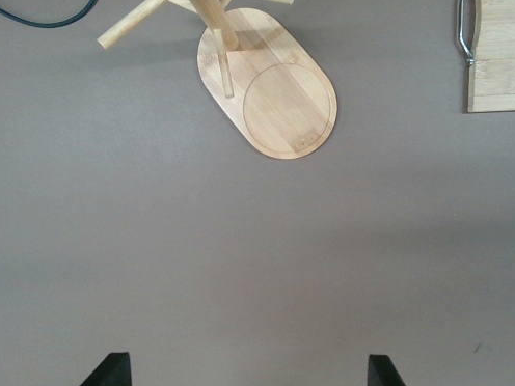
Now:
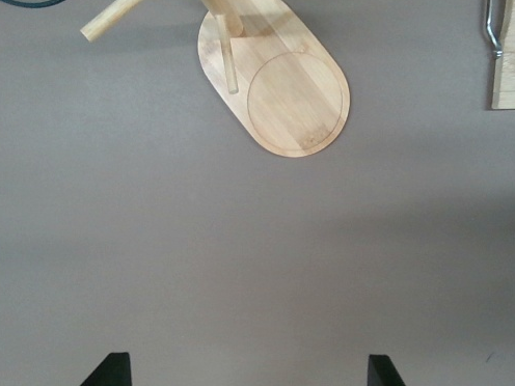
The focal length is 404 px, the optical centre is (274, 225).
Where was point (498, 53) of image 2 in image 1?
[471, 61]
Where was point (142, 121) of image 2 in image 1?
[146, 129]
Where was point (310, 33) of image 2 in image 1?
[300, 46]
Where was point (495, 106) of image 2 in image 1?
[471, 109]
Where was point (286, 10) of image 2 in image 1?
[277, 26]
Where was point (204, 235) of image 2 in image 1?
[204, 233]
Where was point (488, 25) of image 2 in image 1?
[460, 36]
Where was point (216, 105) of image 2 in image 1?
[214, 112]
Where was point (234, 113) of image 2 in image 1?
[231, 120]
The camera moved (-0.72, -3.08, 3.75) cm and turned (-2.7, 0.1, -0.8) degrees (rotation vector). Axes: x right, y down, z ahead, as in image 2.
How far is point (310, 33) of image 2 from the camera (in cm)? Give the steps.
Match in image 1: (300, 46)
Lens distortion: small
With the camera's turn undone = (300, 46) rotated by (2.7, -0.1, 0.8) degrees = (303, 23)
Disparity in y = 23 − 33 = -10 px
Pixels from centre = 23 − 225 = -202 px
Depth = (focal length × move down − pixels from centre × move ahead) / disparity = (404 × (-3.08) − (-202) × 3.75) / (-10) = (-1244.32 − (-757.5)) / (-10) = -486.82 / (-10) = 48.7 cm
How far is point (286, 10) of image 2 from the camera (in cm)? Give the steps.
Match in image 1: (277, 26)
Lens distortion: small
With the camera's turn undone = (277, 26) rotated by (2.7, -0.1, 0.8) degrees = (279, 2)
Disparity in y = 2 − 10 = -8 px, too small to triangulate
Depth ≈ 48.1 cm
